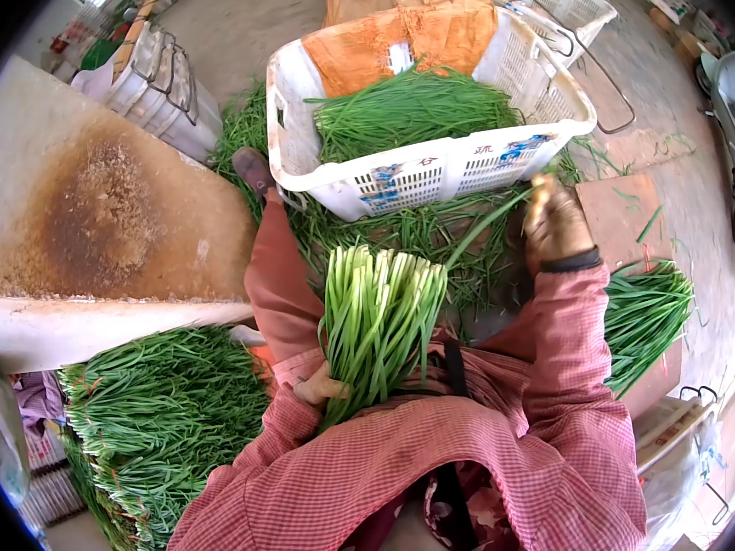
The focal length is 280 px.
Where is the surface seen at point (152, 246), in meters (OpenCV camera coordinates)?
(-0.363, -0.050, 0.370)

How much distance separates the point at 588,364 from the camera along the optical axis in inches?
9.18

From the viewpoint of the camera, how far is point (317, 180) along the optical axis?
457 mm

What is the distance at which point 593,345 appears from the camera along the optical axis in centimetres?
22.7

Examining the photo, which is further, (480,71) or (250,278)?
(480,71)

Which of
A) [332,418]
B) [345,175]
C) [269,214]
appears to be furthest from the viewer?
[269,214]

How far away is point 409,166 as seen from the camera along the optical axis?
19.59 inches

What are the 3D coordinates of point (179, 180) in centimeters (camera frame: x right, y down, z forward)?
(-41.9, -21.1, 49.8)

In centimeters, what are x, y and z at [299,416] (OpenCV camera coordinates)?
(-9.2, 18.6, 33.3)

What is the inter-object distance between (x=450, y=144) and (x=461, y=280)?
1.430 feet

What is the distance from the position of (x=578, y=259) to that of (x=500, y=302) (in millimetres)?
561

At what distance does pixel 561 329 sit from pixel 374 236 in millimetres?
601

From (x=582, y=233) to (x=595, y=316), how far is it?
9.0cm

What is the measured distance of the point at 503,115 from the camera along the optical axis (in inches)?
25.81

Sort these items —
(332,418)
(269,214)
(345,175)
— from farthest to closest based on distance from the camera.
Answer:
(269,214) > (345,175) > (332,418)

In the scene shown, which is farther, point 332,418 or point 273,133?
point 273,133

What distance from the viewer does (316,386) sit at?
338mm

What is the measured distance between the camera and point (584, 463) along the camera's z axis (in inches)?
5.96

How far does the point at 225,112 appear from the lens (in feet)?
3.23

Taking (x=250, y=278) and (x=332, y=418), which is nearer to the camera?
(x=332, y=418)

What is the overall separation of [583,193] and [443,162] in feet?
1.04

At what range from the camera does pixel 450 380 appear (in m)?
0.37

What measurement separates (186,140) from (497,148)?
932 mm
